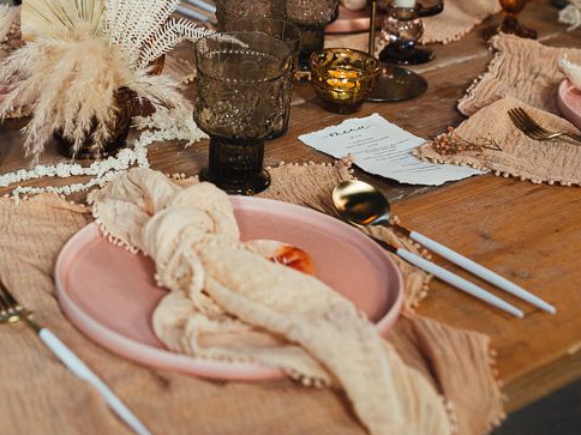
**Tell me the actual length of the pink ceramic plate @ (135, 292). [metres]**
0.26

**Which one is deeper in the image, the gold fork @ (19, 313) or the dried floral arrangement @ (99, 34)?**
dried floral arrangement

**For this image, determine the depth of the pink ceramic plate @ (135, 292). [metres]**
1.22

